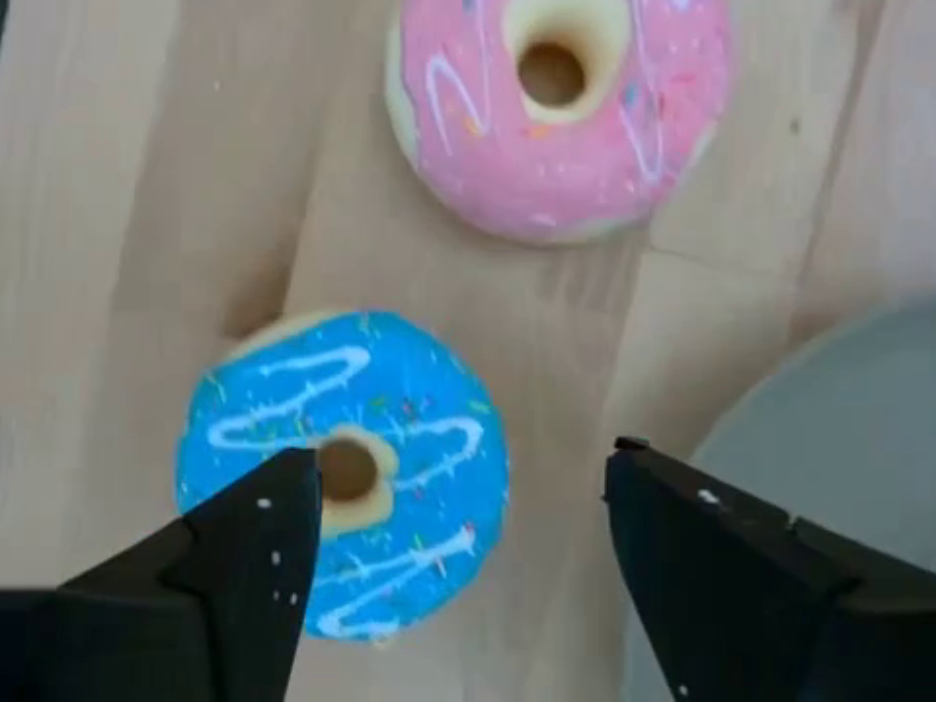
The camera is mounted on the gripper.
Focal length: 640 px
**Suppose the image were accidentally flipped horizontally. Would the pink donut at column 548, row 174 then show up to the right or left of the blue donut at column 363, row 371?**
Left

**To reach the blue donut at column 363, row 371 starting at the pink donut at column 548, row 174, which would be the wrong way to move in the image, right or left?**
Right

